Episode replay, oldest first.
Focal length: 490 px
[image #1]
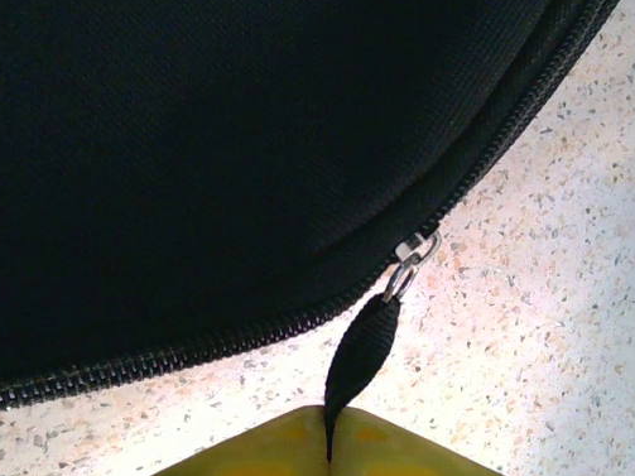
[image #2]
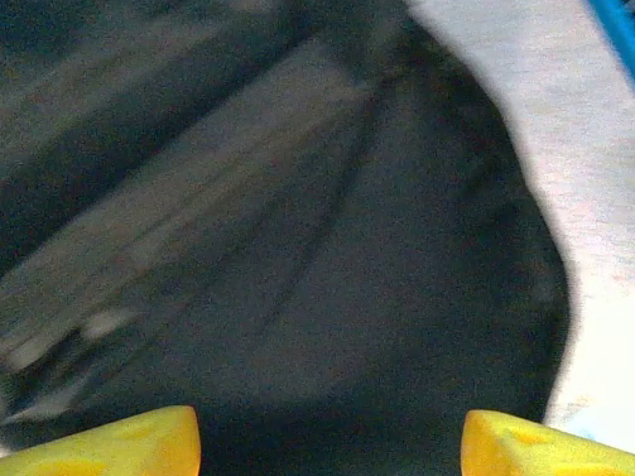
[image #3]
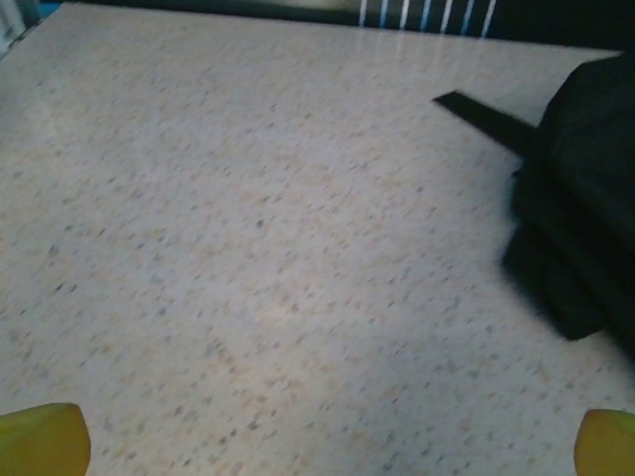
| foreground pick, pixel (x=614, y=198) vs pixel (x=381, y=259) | pixel (x=614, y=198) |
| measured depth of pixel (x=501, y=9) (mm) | 428 |
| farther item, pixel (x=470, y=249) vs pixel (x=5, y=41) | pixel (x=5, y=41) |
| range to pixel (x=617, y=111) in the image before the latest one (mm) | 475 |
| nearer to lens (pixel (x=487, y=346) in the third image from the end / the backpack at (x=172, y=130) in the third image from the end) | backpack at (x=172, y=130) in the third image from the end |
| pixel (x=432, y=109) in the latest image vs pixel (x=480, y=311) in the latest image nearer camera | pixel (x=480, y=311) in the latest image |
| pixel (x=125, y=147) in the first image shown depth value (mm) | 121 |
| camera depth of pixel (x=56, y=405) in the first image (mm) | 131 |
